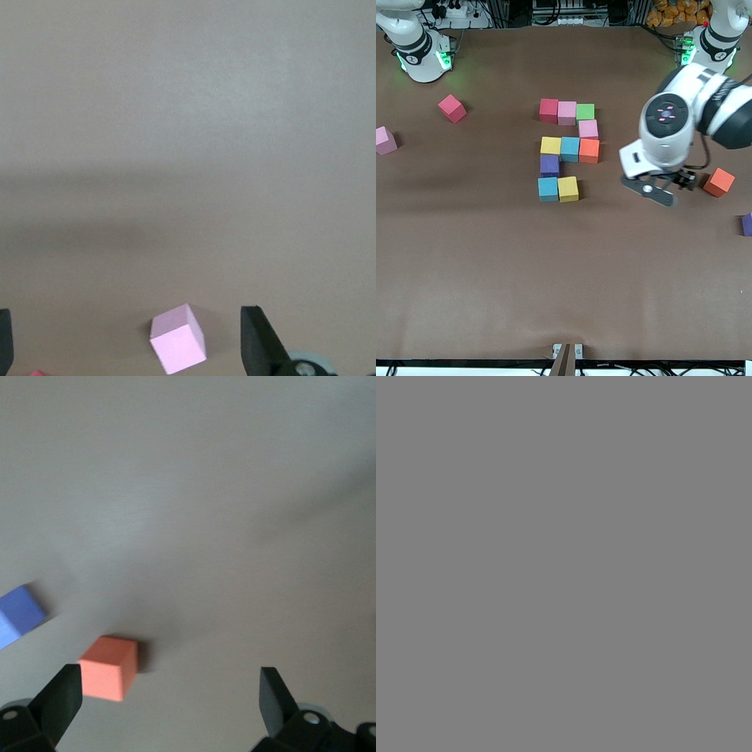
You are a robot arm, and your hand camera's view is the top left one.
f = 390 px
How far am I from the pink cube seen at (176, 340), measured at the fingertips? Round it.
approx 0.42 m

